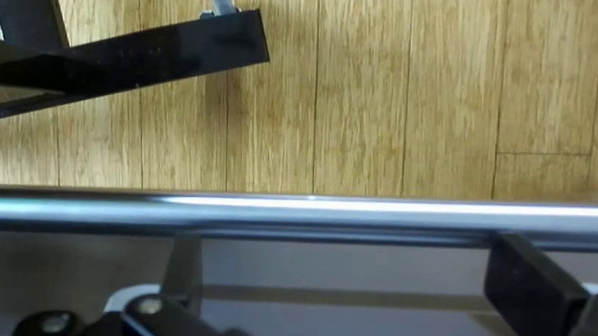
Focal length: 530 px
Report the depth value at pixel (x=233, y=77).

Approx. 82.2cm.

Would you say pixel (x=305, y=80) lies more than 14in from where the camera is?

Yep.

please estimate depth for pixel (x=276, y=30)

Approx. 81.8cm.

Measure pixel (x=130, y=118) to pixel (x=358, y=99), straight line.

Approx. 35.7cm.

